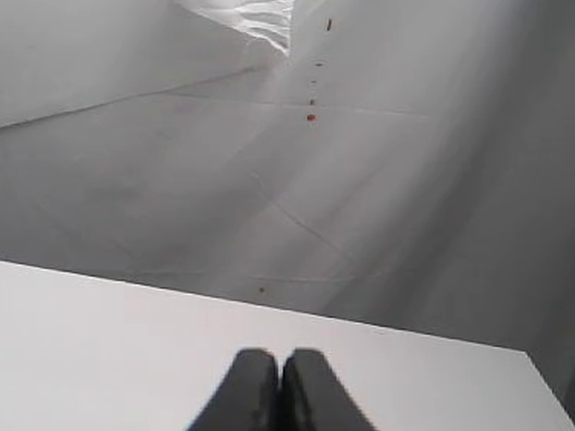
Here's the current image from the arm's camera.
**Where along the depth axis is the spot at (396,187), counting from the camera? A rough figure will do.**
103 centimeters.

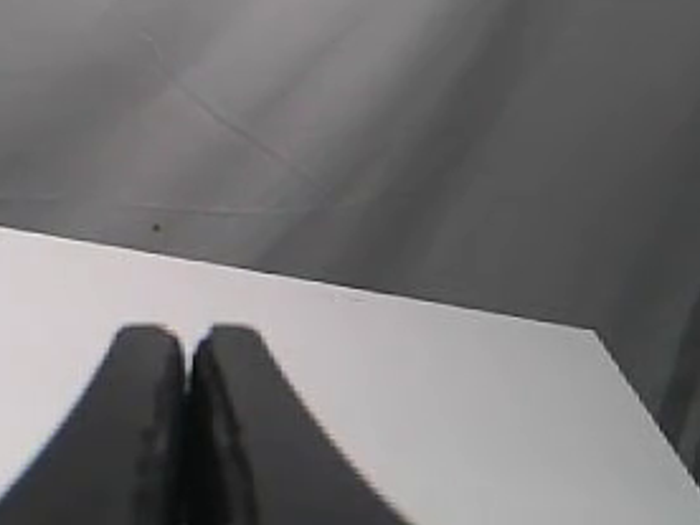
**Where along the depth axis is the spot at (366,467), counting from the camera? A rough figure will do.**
58 centimeters.

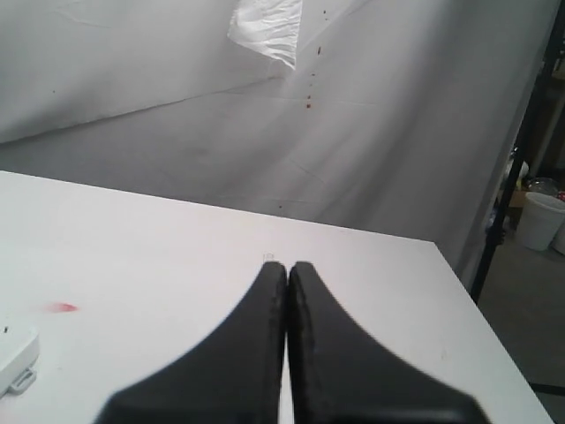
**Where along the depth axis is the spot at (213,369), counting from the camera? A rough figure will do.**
6 centimeters.

